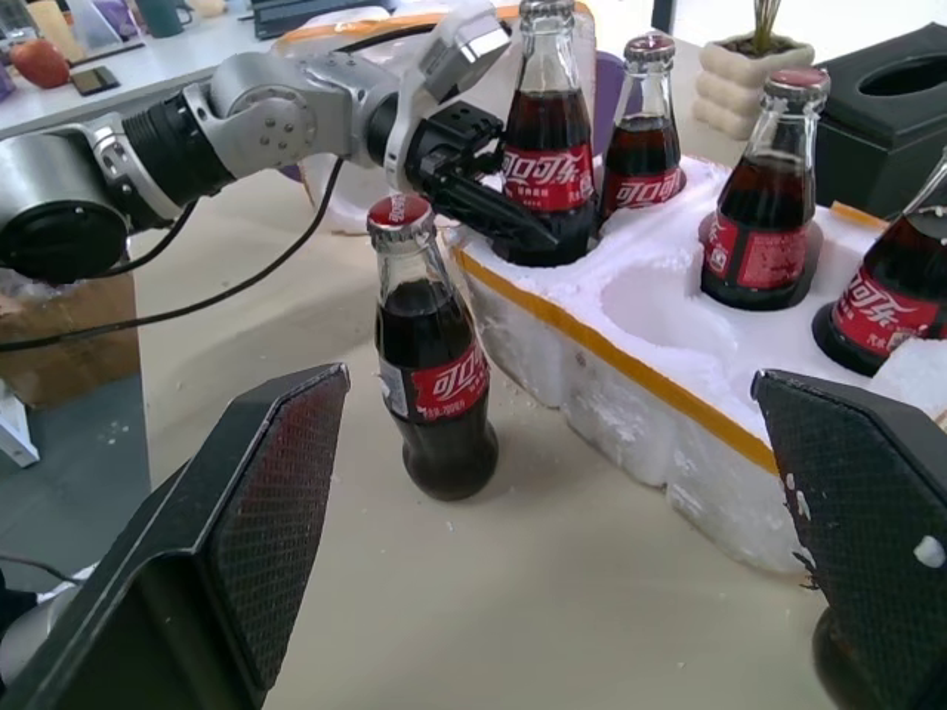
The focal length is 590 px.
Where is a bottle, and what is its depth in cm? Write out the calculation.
Position in the image: (435, 370)
Endpoints: (378, 353), (477, 341)
Size in the image = √((477 − 378)² + (353 − 341)²) = 100 px
Real size ≈ 4.8 cm
Distance = focal length × real size / size in the image = 590 × 4.8 / 100 = 28.3 cm
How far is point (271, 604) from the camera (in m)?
0.069
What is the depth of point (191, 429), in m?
0.408
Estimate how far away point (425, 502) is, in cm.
34.7
